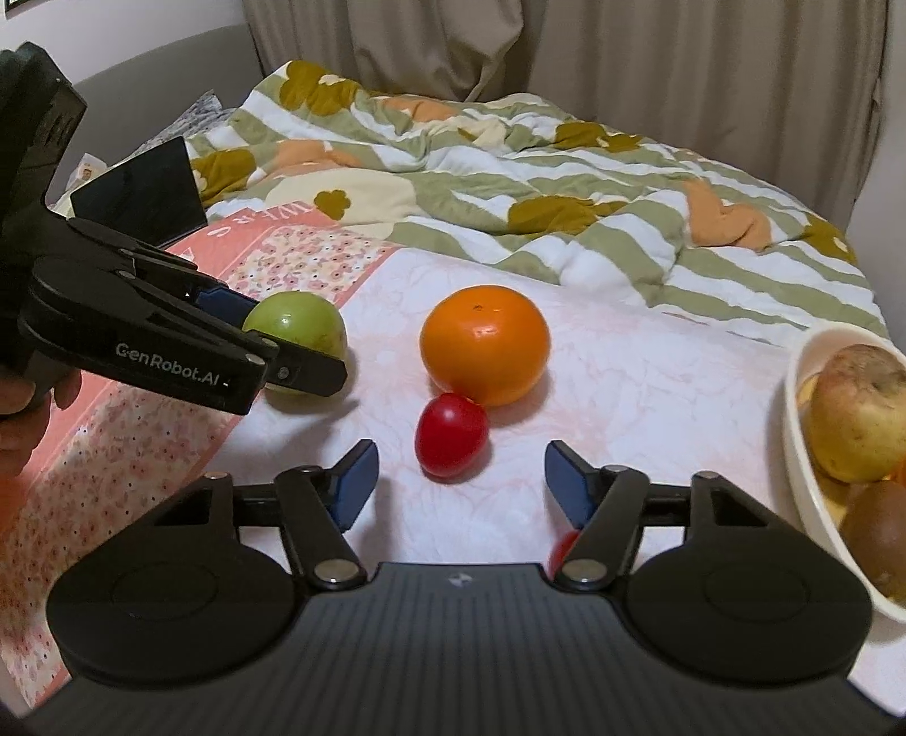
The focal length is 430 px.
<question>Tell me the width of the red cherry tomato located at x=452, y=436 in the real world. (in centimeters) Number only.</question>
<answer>3.0</answer>
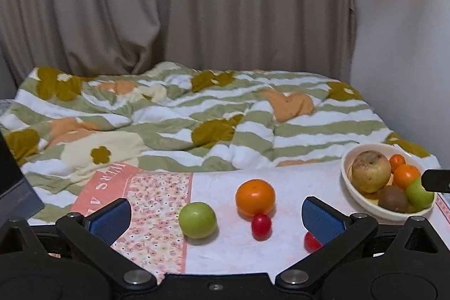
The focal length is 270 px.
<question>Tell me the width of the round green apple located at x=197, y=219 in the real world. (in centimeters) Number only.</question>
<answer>5.0</answer>
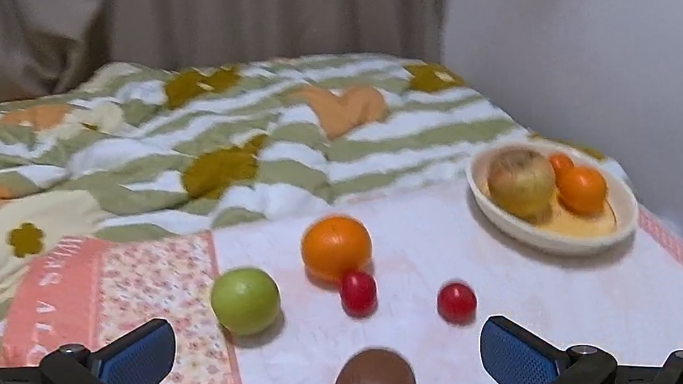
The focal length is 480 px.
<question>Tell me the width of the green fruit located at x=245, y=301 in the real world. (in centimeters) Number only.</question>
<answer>5.1</answer>
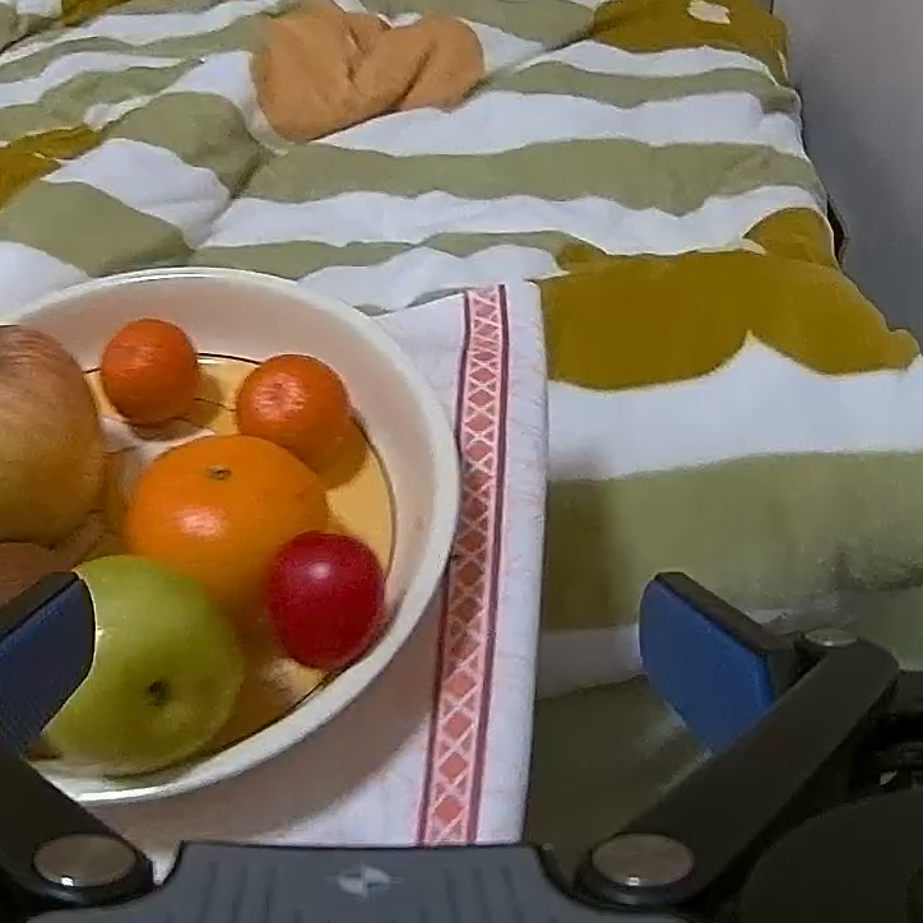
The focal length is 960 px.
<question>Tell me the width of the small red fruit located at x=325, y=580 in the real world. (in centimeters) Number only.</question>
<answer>3.0</answer>
